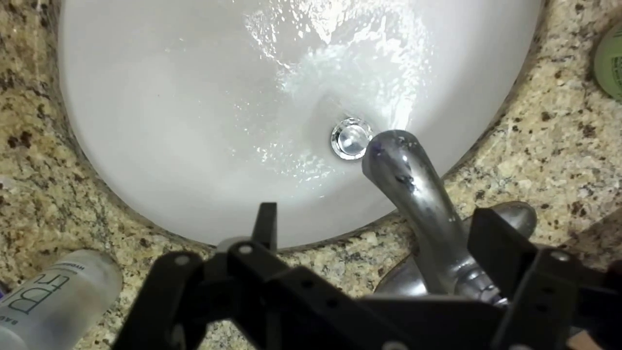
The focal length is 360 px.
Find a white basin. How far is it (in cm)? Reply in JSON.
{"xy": [212, 85], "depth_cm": 35.0}
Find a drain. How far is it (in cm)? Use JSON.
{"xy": [344, 137], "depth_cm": 36.2}
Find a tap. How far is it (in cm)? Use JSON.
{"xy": [398, 168], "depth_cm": 22.7}
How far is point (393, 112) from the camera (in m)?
0.355
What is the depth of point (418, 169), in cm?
22.6
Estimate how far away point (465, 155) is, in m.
0.308
